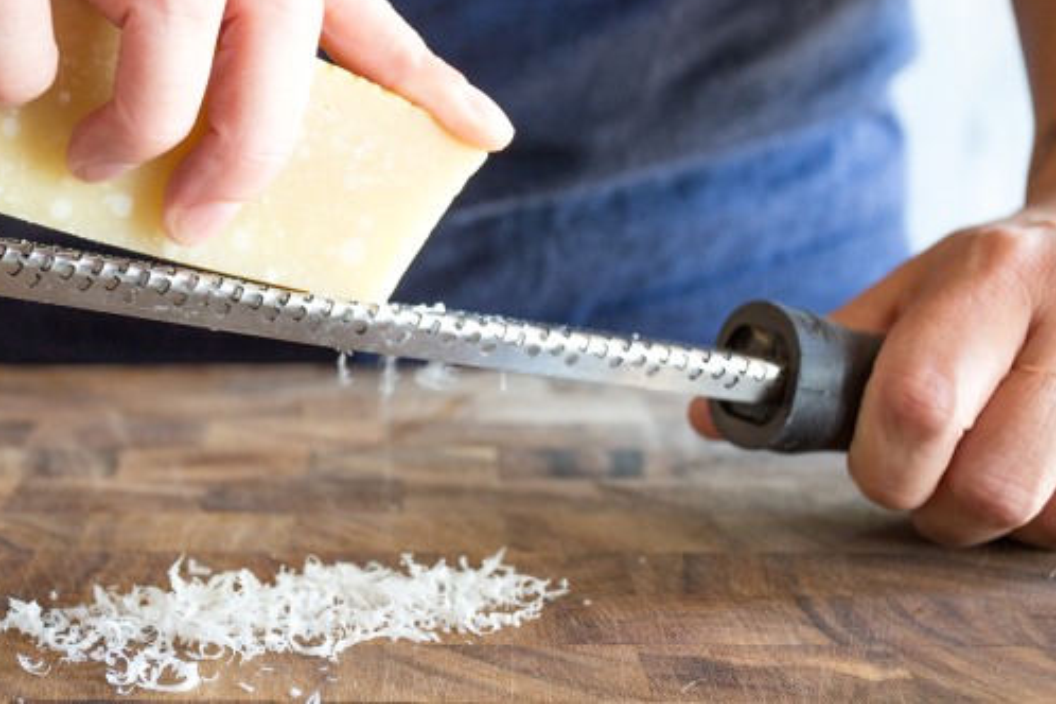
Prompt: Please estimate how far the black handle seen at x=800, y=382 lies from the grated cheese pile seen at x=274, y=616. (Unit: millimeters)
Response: 122

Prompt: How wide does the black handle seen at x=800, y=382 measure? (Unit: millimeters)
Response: 29

